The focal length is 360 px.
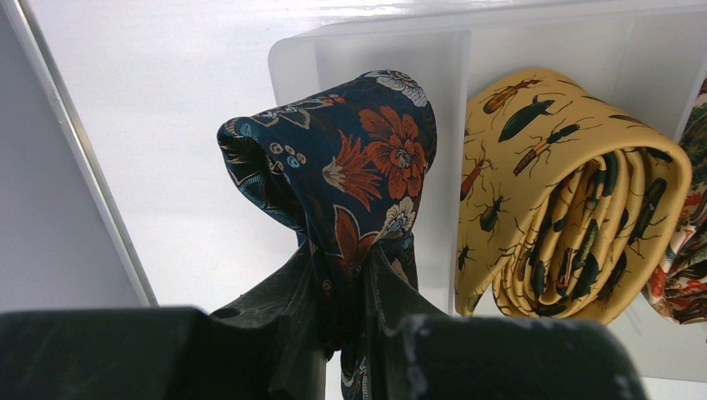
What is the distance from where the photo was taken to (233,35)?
188mm

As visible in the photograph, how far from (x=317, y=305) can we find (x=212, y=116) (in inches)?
6.28

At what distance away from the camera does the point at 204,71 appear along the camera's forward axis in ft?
0.658

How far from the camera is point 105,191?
262mm

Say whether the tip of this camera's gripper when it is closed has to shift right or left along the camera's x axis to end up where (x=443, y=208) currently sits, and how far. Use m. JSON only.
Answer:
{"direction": "right", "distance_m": 0.052}

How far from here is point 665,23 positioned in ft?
0.463

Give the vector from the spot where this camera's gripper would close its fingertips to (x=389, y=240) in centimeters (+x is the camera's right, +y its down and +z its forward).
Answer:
(1.5, -0.5, -3.2)

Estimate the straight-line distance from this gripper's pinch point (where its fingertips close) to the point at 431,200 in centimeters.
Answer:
7.3

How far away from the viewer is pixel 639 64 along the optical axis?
0.150m

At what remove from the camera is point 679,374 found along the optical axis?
0.252 meters

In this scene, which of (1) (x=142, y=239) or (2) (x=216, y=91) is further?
(1) (x=142, y=239)

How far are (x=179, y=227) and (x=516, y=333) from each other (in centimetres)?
27.4

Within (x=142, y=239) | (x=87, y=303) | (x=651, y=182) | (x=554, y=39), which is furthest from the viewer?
(x=87, y=303)

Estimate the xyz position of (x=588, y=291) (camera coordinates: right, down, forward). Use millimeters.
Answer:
(97, 37, 151)

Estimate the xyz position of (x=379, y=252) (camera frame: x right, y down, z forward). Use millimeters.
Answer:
(7, 16, 117)

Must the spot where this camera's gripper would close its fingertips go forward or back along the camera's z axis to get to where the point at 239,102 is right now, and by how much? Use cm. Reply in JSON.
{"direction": "forward", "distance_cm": 5.7}

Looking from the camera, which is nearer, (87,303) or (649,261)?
(649,261)

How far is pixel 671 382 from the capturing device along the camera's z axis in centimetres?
25.7

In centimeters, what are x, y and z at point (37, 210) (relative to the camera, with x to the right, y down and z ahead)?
(-23.8, 0.4, 26.5)

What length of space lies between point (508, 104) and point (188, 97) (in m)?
0.174

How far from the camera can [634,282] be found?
0.465 ft

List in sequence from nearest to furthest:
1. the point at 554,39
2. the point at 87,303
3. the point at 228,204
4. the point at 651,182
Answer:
the point at 651,182 < the point at 554,39 < the point at 228,204 < the point at 87,303

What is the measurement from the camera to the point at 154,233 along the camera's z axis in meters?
0.273

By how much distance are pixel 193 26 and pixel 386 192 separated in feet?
0.507

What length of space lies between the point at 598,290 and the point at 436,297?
0.099 meters

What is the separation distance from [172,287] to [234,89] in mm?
190

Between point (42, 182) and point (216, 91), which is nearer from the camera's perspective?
point (216, 91)
